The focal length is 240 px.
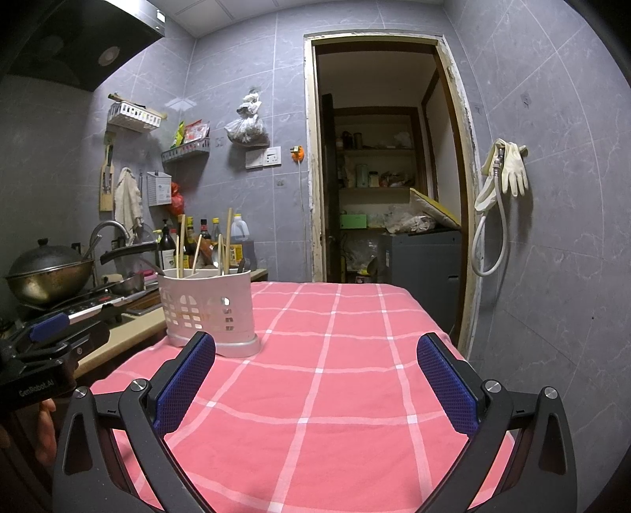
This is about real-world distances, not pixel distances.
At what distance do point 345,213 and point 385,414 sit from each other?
2.181 m

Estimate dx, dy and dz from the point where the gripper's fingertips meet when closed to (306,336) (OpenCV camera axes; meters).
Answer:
(-0.012, 0.089, 0.277)

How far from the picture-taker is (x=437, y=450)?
0.459 ft

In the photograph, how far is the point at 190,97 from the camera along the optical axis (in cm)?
102.8

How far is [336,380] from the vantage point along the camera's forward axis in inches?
10.87

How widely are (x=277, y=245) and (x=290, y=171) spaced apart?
33.0 cm

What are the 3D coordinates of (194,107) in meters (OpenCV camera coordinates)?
(-0.666, -0.874, 1.034)

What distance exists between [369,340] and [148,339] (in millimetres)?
448

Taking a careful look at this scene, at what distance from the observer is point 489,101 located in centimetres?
69.1

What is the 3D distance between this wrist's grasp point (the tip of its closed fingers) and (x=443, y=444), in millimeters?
166

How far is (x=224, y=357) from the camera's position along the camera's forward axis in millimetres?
341

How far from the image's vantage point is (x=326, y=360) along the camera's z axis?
1.073 feet

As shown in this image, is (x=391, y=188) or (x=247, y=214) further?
(x=391, y=188)

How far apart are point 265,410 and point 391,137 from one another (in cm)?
243.9

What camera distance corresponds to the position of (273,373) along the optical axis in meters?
0.297

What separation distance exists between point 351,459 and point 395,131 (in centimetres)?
250.5

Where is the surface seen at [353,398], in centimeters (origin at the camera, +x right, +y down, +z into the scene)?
(4.5, 14.8, 23.4)

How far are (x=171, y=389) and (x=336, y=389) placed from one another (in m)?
0.229

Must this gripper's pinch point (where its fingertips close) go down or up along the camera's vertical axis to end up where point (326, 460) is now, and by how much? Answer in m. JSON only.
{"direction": "down", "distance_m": 0.127}

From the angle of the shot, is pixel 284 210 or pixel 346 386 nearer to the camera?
pixel 346 386

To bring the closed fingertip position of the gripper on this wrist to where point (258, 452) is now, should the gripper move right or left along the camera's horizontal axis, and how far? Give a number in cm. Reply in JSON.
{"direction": "left", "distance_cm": 4.9}

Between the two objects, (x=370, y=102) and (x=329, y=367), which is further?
(x=370, y=102)

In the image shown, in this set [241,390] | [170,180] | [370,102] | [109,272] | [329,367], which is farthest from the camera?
[370,102]

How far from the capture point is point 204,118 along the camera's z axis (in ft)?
3.393

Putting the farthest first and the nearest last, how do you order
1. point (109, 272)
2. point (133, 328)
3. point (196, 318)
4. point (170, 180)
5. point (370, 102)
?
point (370, 102) > point (170, 180) > point (109, 272) > point (133, 328) > point (196, 318)

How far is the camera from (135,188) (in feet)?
2.738

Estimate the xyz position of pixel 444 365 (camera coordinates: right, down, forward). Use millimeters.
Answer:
(52, 40, 80)
